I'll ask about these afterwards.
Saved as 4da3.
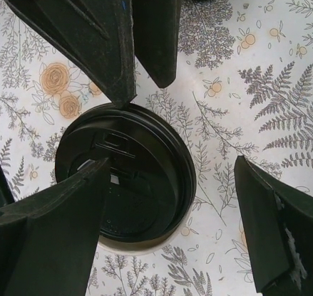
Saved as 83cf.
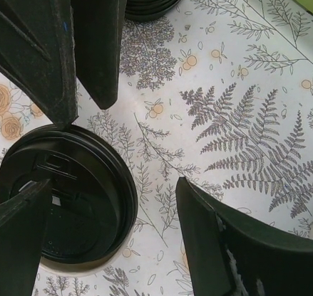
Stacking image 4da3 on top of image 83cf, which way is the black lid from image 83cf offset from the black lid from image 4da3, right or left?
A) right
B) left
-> B
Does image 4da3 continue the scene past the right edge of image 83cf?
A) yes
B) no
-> B
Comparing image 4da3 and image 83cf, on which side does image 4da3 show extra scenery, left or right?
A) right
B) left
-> B
